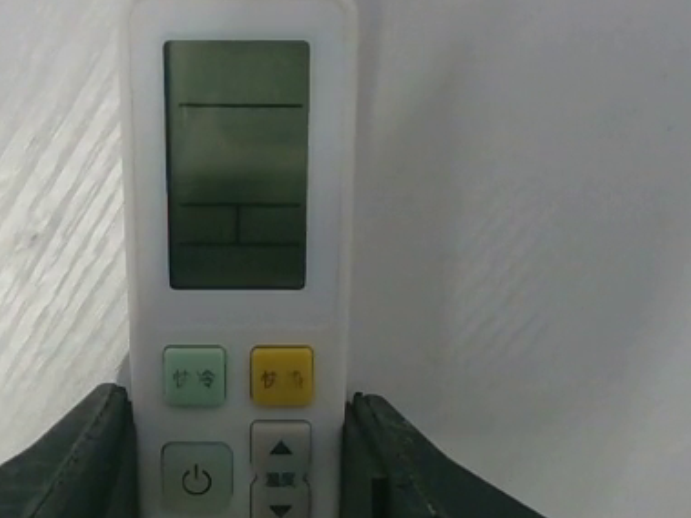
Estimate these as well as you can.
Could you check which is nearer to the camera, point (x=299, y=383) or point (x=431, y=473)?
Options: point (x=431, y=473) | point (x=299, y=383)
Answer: point (x=431, y=473)
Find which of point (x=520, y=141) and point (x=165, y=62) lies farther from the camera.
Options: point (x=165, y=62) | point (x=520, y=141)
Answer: point (x=520, y=141)
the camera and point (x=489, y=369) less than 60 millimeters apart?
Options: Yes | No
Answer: No
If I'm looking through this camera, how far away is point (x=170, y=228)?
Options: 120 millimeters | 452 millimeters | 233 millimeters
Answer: 120 millimeters
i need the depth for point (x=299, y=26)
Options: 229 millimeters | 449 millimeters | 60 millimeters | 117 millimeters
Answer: 117 millimeters
